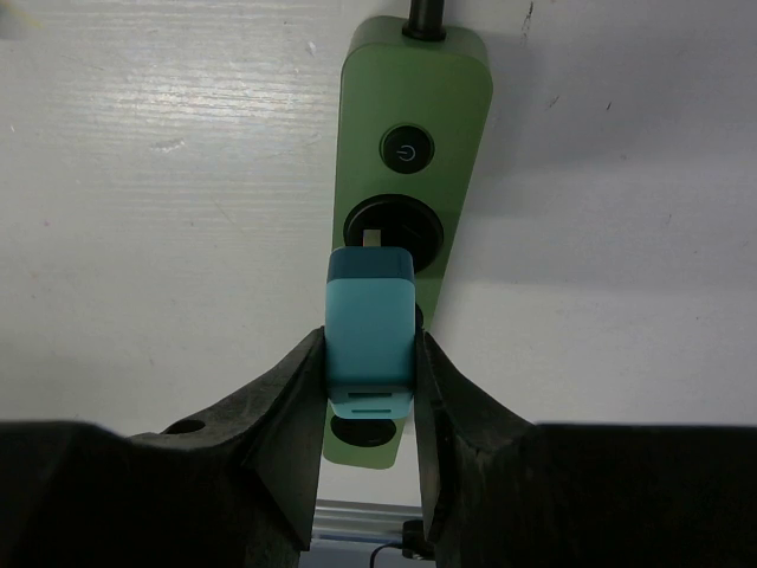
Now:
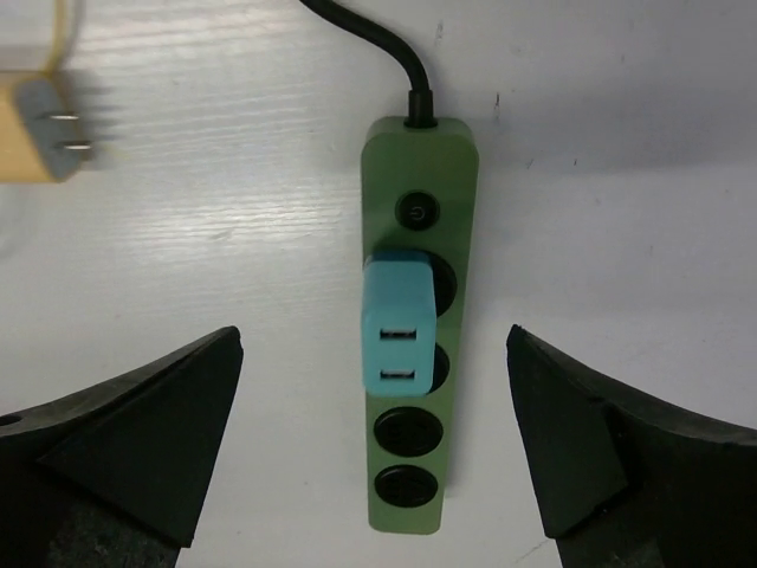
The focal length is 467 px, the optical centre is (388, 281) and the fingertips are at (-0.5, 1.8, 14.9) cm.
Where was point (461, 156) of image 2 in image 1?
[470, 86]
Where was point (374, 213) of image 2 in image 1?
[353, 147]
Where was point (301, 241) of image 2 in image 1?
[266, 162]
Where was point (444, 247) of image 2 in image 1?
[433, 196]
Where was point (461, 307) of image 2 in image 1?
[446, 259]
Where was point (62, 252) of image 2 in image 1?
out of view
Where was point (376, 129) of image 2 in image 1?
[366, 35]
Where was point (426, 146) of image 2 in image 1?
[427, 67]
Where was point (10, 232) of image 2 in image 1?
out of view
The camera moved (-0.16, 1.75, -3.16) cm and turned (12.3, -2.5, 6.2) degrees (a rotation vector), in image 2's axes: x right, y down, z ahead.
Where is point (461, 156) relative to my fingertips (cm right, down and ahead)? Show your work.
Same point in image 1: (470, 86)
Lens distortion: small
Without the rotation = (470, 86) rotated by (-12.3, 2.5, -6.2) degrees = (470, 186)
Parallax in y = 186 − 156 = 30 px
Pixels from centre = 186 − 281 = -95 px
Depth = (focal length × move down − pixels from centre × move ahead) ÷ parallax = (467 × 1.75 − (-95) × (-3.16)) ÷ 30 = (817.25 − 300.2) ÷ 30 = 517.05 ÷ 30 = 17.2 cm
Right of the camera = (x − centre x) × depth ÷ focal length = (461 − 388) × 17.2 ÷ 467 = 2.7 cm
Down from the camera = (y − centre y) × depth ÷ focal length = (156 − 281) × 17.2 ÷ 467 = -4.6 cm
From the fingertips = (right, down, depth) − fingertips = (2.7, -4.6, 17.2) − (-0.5, 1.8, 14.9) = (3.2, -6.4, 2.3) cm
Between the fingers? no
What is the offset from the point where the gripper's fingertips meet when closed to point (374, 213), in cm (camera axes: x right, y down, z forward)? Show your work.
Same point in image 1: (353, 147)
Lens distortion: small
Without the rotation = (353, 147) rotated by (-12.3, 2.5, -6.2) degrees = (366, 254)
Parallax in y = 254 − 213 = 41 px
Pixels from centre = 254 − 281 = -27 px
Depth = (focal length × move down − pixels from centre × move ahead) ÷ parallax = (467 × 1.75 − (-27) × (-3.16)) ÷ 41 = (817.25 − 85.32) ÷ 41 = 731.93 ÷ 41 = 17.9 cm
Right of the camera = (x − centre x) × depth ÷ focal length = (374 − 388) × 17.9 ÷ 467 = -0.5 cm
Down from the camera = (y − centre y) × depth ÷ focal length = (213 − 281) × 17.9 ÷ 467 = -2.6 cm
From the fingertips = (right, down, depth) − fingertips = (-0.5, -2.6, 17.9) − (-0.5, 1.8, 14.9) = (0.0, -4.4, 3.0) cm
Between the fingers? no
